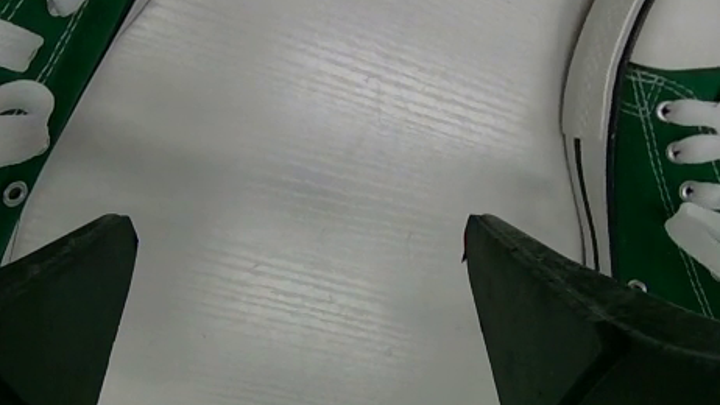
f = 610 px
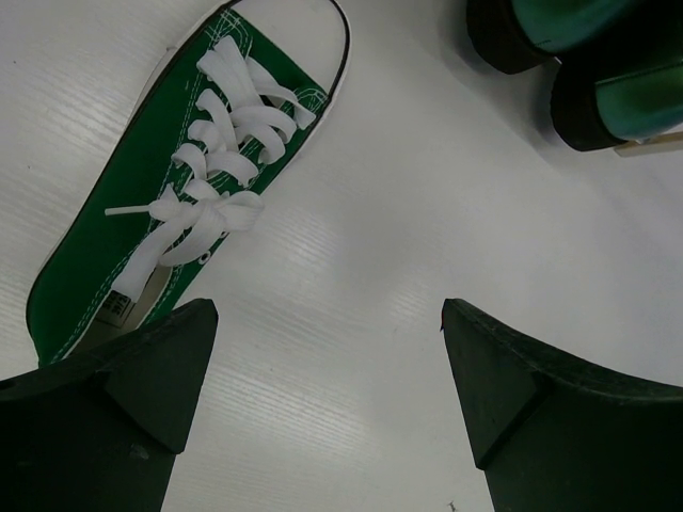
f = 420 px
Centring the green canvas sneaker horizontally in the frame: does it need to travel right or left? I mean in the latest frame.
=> Right.
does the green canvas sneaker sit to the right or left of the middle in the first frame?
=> Right.
